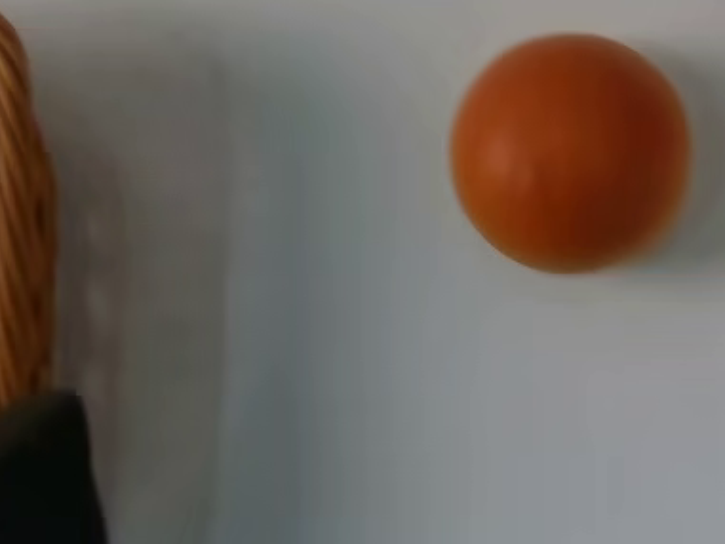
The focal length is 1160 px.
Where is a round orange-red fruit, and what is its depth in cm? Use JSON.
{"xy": [569, 151], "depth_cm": 31.5}
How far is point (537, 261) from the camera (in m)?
0.330
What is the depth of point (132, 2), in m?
0.395
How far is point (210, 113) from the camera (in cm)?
38.9
